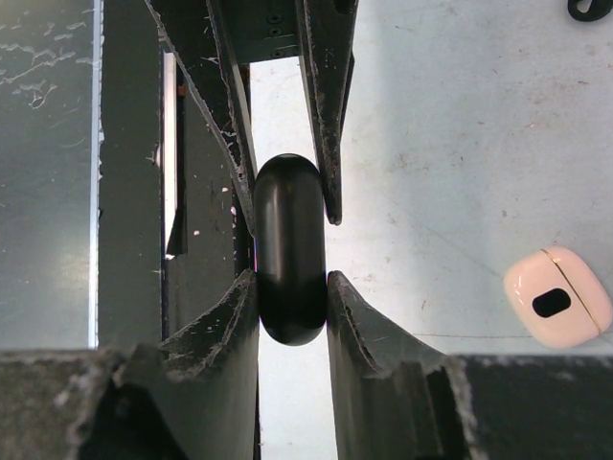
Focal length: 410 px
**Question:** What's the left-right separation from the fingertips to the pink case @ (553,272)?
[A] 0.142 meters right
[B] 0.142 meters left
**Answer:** A

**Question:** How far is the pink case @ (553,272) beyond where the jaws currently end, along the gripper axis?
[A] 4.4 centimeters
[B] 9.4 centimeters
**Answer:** A

